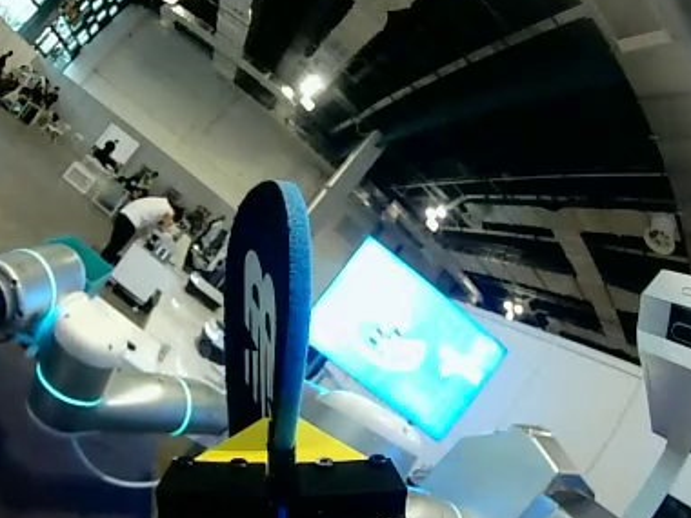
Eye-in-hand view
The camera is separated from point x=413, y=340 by 1967 millimeters.
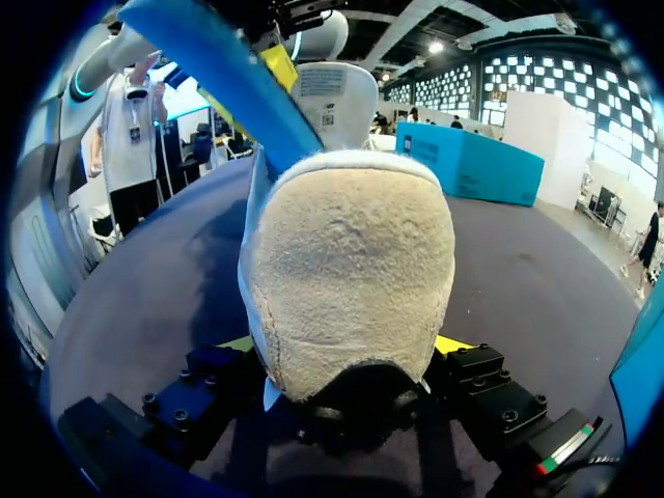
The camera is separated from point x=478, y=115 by 4599 millimeters.
